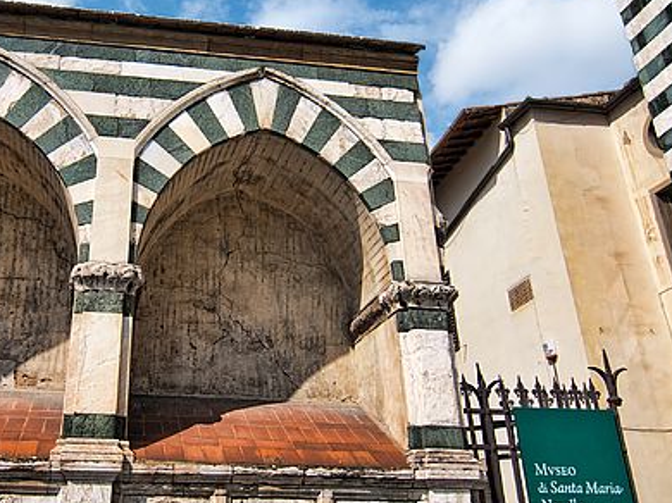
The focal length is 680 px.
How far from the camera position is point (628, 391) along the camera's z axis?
10155 mm

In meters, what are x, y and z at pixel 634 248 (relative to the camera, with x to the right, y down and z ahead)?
(4.39, -0.01, 11.34)

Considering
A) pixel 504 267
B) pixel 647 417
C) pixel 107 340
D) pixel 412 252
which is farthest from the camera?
pixel 504 267

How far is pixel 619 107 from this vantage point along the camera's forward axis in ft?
40.3

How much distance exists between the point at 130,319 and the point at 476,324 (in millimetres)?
8337

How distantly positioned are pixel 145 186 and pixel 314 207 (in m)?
2.06

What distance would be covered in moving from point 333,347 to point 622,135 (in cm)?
711

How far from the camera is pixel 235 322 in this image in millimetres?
7328

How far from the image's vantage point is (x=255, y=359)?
7.27 m

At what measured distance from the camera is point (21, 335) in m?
6.56

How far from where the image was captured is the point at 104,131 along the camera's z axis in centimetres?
634

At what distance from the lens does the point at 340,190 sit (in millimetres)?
7184

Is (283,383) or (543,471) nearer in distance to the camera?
(543,471)

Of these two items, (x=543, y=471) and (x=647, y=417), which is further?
(x=647, y=417)

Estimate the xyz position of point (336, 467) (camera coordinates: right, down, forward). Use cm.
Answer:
(-3, 180, 568)

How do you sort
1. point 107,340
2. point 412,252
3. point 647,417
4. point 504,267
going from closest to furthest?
point 107,340
point 412,252
point 647,417
point 504,267

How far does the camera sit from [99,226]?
5.92m

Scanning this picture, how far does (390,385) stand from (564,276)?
5.00m

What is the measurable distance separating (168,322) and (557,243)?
6369 mm

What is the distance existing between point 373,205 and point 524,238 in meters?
5.38

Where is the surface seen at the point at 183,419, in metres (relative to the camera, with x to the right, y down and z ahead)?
(-1.46, 1.59, 6.22)

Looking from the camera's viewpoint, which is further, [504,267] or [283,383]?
[504,267]

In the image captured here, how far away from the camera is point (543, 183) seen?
11398 mm
